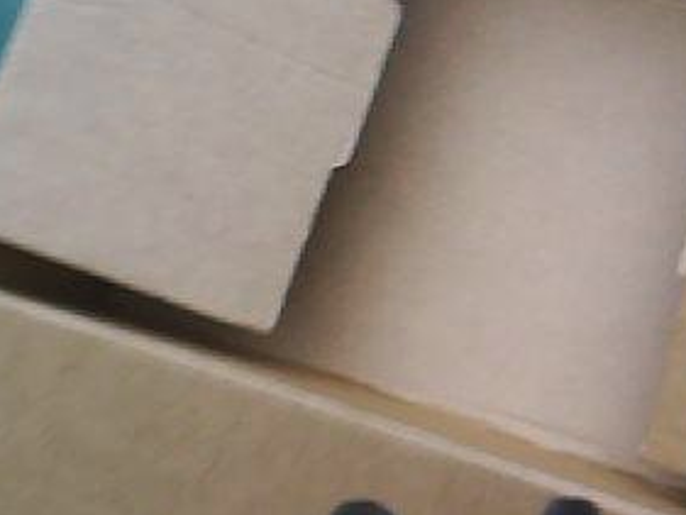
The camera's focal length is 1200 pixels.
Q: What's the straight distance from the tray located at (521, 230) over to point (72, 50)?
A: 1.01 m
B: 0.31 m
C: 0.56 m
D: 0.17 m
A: D
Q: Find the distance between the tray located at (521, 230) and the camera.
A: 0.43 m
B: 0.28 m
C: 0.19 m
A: A
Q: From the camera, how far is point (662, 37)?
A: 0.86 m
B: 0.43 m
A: B
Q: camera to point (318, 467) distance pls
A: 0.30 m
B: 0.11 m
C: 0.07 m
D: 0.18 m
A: A
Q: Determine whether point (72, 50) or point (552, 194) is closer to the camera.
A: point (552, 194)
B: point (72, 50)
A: B
